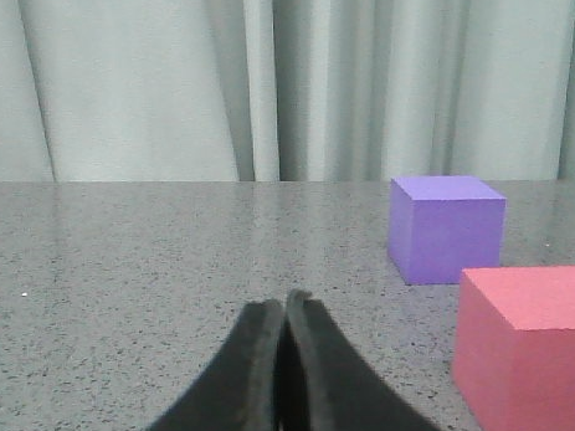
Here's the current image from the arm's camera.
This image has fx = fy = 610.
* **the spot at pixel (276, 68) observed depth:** 65.6 cm.
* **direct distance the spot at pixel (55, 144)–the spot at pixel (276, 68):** 25.1 cm.
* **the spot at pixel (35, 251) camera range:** 46.5 cm.
